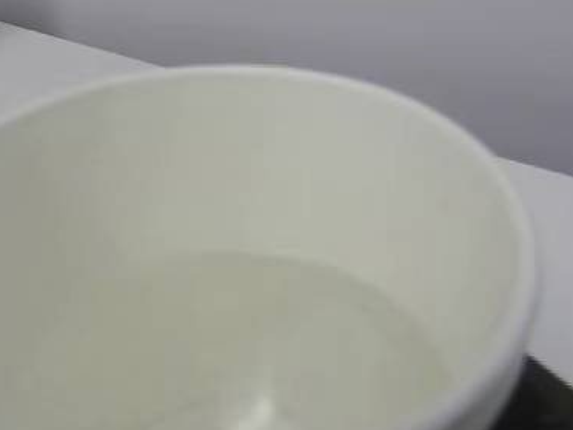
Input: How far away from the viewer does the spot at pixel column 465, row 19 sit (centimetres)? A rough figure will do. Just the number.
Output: 29
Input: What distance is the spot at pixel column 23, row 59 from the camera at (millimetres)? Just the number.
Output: 353
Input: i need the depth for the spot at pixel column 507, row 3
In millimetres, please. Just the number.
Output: 281
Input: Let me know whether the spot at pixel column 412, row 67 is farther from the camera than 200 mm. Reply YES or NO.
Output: YES.
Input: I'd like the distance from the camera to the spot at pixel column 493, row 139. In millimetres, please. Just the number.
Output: 310
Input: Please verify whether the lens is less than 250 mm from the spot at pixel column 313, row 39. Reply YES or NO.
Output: NO.
